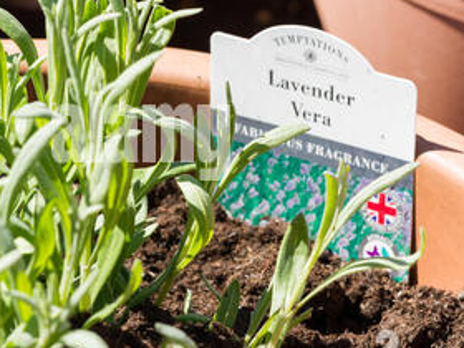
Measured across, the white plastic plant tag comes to 2.6 in.
